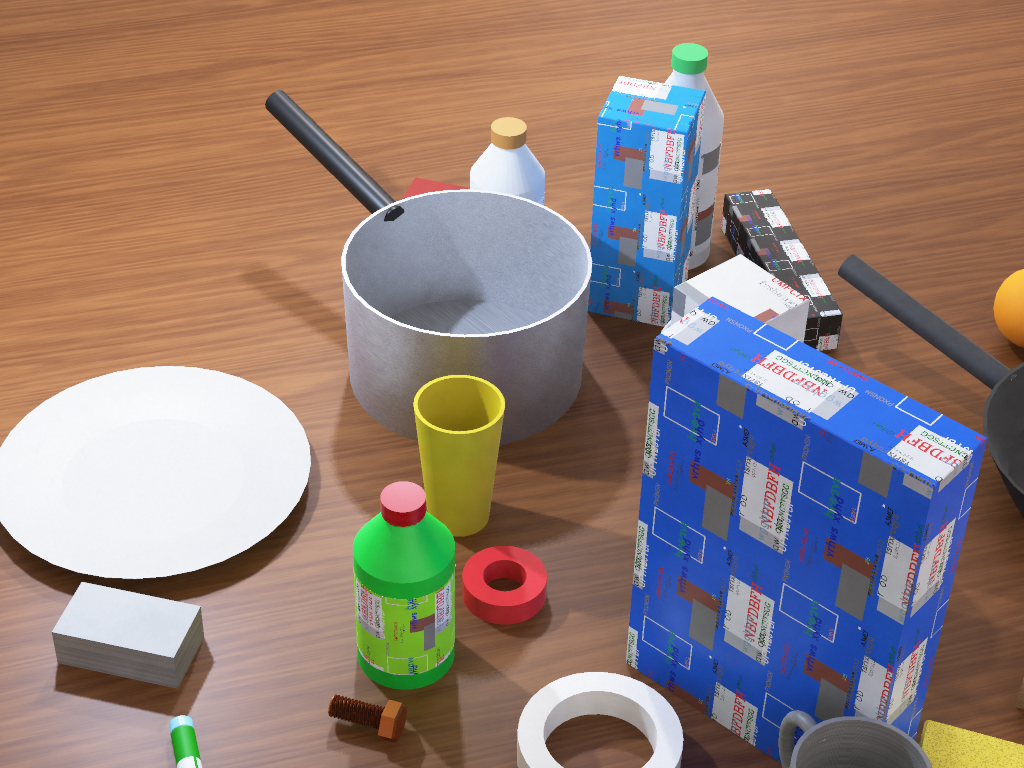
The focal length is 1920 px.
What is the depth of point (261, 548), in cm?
143.7
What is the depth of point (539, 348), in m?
1.49
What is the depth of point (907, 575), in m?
1.12
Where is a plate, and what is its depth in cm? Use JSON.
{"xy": [151, 472], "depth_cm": 149.3}
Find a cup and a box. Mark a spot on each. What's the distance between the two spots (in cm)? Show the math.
Cup: pixel (459, 453), depth ≈ 138.6 cm
Box: pixel (782, 257), depth ≈ 167.3 cm
Difference in the image plane ≈ 31.7 cm
Depth difference = 167.3 - 138.6 = 28.7 cm
Total distance = sqrt(difference in the image plane^2 + depth difference^2) = sqrt(31.7^2 + 28.7^2) = 42.8 cm
